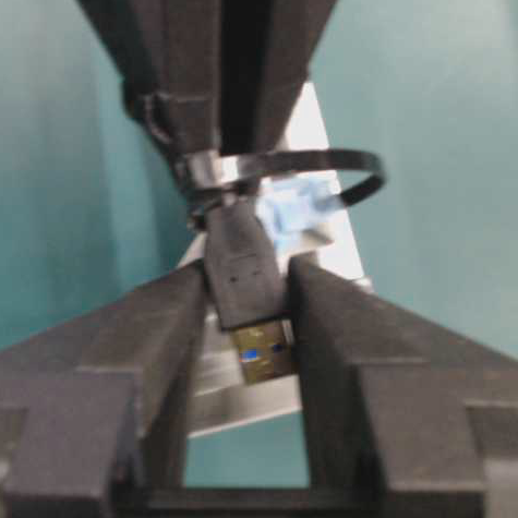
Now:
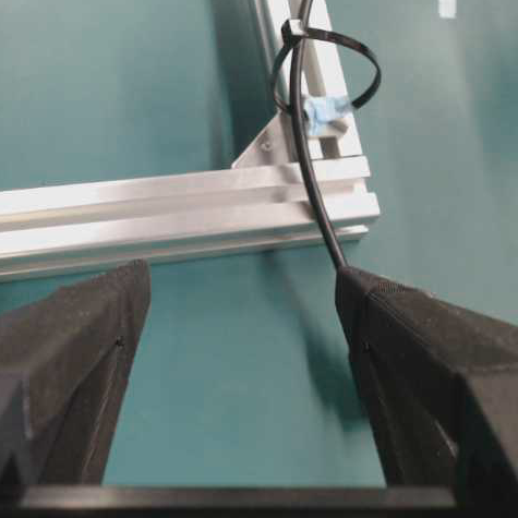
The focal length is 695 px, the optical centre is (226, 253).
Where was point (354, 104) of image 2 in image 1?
[346, 197]
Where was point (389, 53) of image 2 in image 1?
[399, 49]
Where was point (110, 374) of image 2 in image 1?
on the gripper
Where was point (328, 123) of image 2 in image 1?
[302, 232]
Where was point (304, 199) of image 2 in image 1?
hidden
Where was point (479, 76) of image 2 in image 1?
out of view
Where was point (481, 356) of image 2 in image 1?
on the gripper
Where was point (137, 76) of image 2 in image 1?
out of view
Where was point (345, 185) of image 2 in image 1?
hidden
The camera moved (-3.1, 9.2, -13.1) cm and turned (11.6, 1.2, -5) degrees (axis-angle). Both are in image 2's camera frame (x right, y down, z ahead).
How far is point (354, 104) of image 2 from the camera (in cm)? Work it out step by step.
In image 1: (346, 197)
Lens distortion: small
With the camera's turn undone = (346, 197) rotated by (-11.6, -1.2, 5) degrees = (330, 348)
Shift in y = 348 − 104 = 244 px
Pixels from centre = 348 − 253 = 95 px
Depth = (focal length × move down − pixels from centre × move ahead) / shift = (695 × 9.2 − 95 × (-13.1)) / 244 = (6394 − (-1244.5)) / 244 = 7638.5 / 244 = 31.3 cm
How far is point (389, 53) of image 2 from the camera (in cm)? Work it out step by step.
In image 1: (399, 49)
Lens distortion: small
With the camera's turn undone = (399, 49) rotated by (-11.6, -1.2, 5) degrees = (388, 210)
Shift in y = 210 − 53 = 157 px
Pixels from centre = 210 − 253 = -43 px
Depth = (focal length × move down − pixels from centre × move ahead) / shift = (695 × 9.2 − (-43) × (-13.1)) / 157 = (6394 − 563.3) / 157 = 5830.7 / 157 = 37.1 cm
